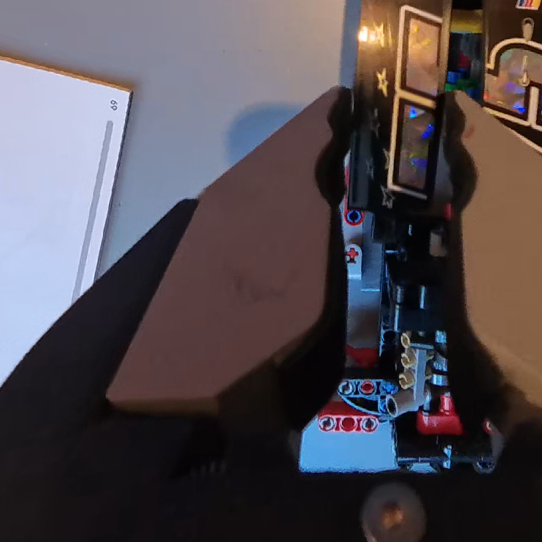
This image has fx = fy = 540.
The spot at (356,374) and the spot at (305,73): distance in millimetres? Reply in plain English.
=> Looks like 116 millimetres.
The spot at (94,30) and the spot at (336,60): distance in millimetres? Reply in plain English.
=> Looks like 88 millimetres.
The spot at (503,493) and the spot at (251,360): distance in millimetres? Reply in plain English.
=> Looks like 34 millimetres.
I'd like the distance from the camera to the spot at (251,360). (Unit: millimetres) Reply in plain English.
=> 75 millimetres or so.
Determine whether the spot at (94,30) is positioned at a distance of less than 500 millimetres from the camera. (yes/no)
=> Yes
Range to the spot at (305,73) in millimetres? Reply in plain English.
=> About 196 millimetres from the camera.
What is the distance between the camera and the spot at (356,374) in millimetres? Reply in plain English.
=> Estimated at 216 millimetres.
